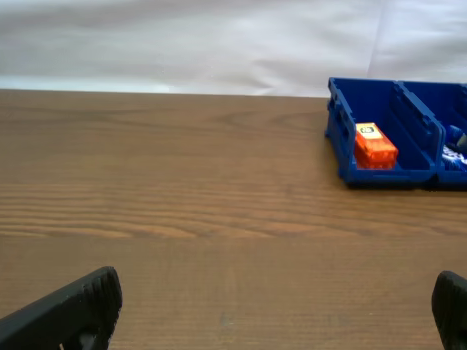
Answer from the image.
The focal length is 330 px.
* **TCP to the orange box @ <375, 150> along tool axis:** 11.1 inches
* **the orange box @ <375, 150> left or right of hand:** right
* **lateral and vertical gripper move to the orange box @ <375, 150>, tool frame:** right 4.1 inches, then down 2.8 inches
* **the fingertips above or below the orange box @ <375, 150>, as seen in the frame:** below
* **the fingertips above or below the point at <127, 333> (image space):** above
